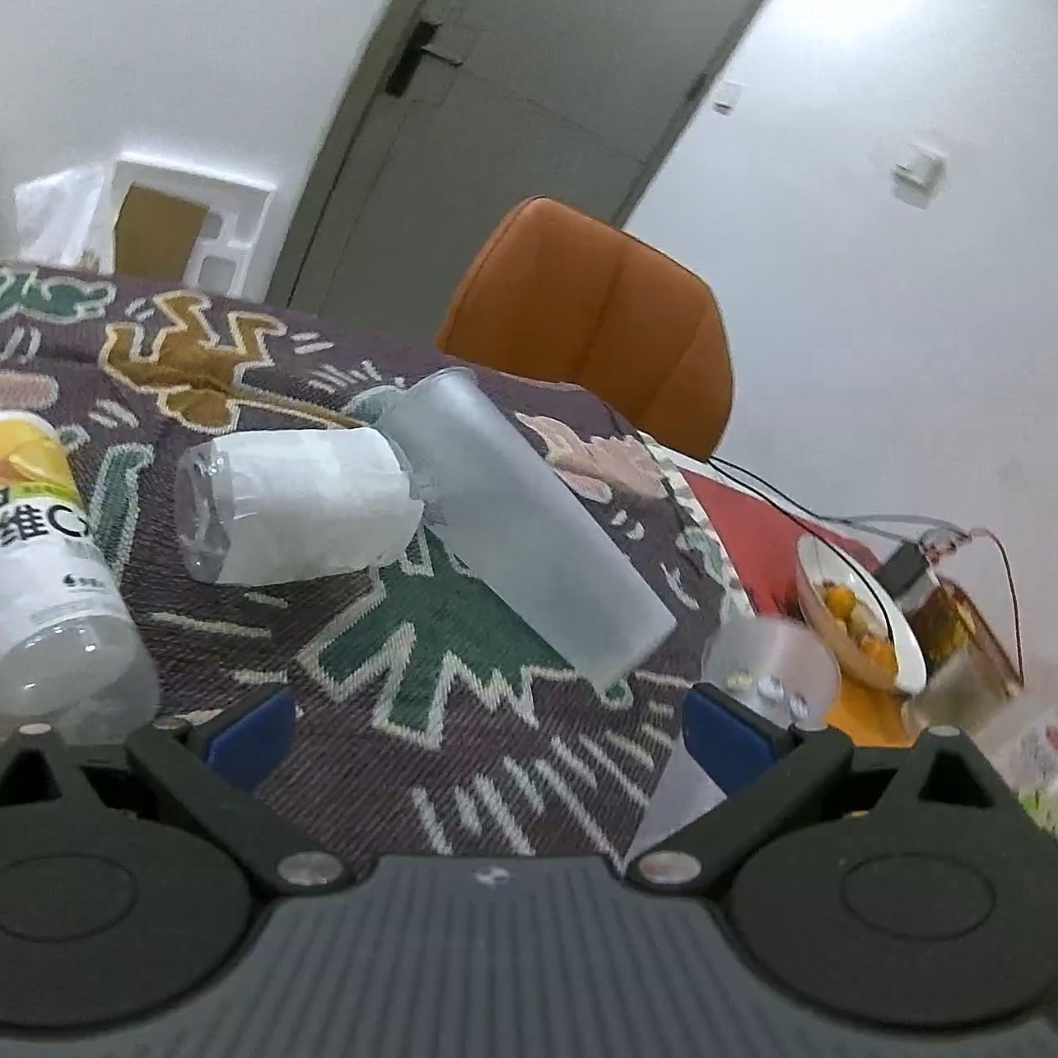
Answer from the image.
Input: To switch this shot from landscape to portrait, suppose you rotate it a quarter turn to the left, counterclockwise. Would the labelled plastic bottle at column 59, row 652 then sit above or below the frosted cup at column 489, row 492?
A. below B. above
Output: A. below
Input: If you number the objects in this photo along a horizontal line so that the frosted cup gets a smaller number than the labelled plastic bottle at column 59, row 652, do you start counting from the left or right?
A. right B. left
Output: A. right
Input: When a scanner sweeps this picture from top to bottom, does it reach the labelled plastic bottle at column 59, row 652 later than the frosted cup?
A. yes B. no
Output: A. yes
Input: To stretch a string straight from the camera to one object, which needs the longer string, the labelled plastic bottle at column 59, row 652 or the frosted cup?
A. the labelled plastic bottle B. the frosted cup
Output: B. the frosted cup
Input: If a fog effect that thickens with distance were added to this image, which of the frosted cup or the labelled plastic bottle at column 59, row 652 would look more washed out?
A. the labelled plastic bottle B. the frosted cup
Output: B. the frosted cup
